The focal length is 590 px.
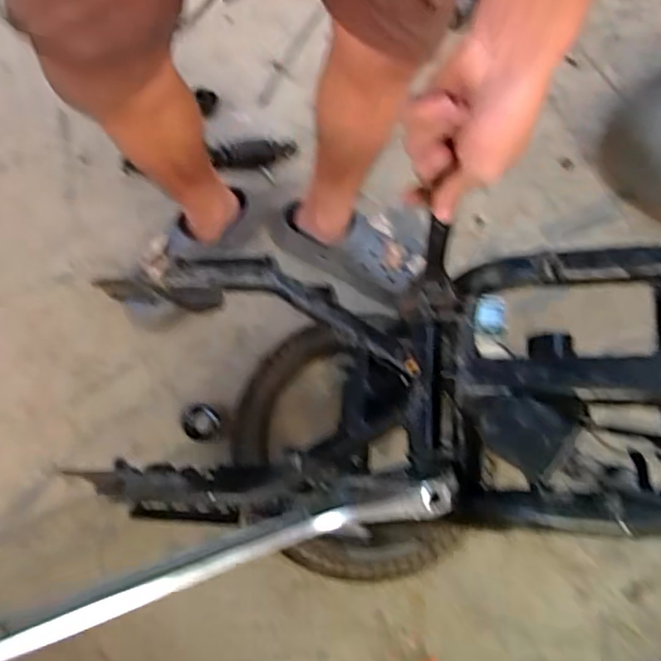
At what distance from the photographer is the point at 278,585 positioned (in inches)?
31.92

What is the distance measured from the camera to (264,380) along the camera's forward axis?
84.6 cm

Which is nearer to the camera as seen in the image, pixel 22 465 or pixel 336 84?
pixel 336 84

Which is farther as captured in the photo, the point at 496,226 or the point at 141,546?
the point at 496,226

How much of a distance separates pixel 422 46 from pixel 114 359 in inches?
24.88

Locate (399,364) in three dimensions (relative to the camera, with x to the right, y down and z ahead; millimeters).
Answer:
(59, 29, 504)

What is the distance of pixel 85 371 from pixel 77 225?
25.4 cm

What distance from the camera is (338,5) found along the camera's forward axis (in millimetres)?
555

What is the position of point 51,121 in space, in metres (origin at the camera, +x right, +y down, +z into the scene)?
(-0.492, -0.368, 1.045)

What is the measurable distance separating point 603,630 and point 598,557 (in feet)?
0.319

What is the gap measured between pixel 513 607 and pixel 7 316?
86.4 centimetres

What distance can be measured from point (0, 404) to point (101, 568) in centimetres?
29.6

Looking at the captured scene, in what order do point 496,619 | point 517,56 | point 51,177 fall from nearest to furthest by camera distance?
1. point 517,56
2. point 496,619
3. point 51,177

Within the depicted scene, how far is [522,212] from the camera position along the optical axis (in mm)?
957

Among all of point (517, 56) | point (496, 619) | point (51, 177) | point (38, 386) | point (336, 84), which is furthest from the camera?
point (51, 177)

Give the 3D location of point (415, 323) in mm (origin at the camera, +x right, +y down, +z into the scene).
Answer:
(76, -6, 526)

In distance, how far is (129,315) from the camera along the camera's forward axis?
90.7 centimetres

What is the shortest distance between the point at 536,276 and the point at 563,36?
0.194m

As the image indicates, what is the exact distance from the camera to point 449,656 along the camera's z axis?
78.5 cm

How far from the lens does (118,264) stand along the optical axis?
3.137 ft

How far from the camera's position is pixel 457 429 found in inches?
18.72

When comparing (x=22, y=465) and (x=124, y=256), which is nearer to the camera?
(x=22, y=465)

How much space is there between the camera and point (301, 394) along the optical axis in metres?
0.911
